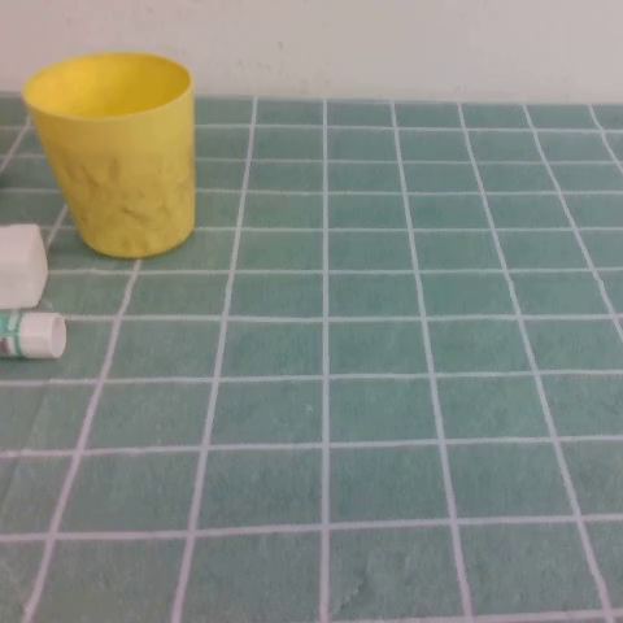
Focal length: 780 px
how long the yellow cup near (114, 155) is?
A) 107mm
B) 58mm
A
